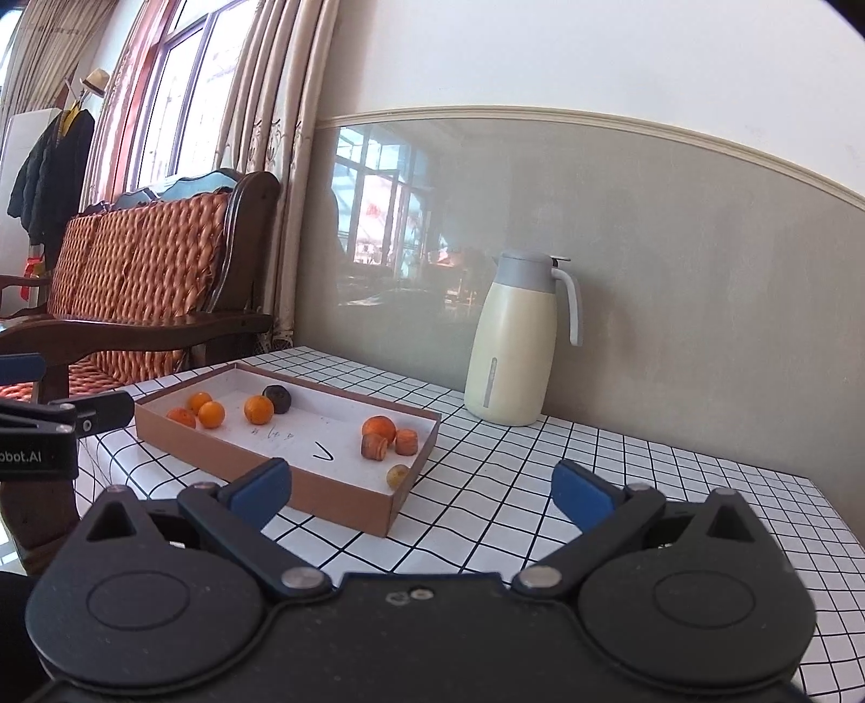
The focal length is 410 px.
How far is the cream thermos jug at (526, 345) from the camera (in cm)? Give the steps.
True size ≈ 27.0 cm
Edge pixels: (509, 424), (546, 254)
Apparent size = √((546 − 509)² + (424 − 254)²) = 174 px
Distance from the camera = focal length × true size / apparent size = 410 × 27.0 / 174 = 63.6 cm
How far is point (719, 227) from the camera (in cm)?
53.9
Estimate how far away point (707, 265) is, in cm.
56.3
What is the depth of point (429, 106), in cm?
73.5
